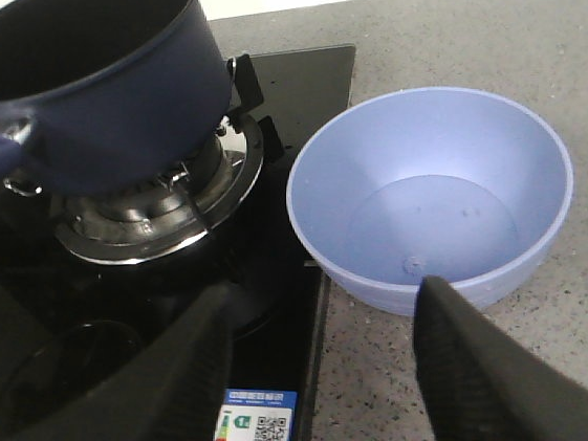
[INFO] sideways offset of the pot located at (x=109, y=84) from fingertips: left by 0.117 m
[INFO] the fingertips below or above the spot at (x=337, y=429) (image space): above
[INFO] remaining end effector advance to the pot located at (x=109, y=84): 0.189 m
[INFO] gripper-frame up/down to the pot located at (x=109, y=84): up by 0.020 m
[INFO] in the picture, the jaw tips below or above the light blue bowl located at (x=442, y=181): below
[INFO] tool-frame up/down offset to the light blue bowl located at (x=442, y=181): down by 0.051 m
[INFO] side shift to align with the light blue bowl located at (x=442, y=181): right by 0.081 m
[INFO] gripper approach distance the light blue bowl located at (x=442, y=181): 0.219 m
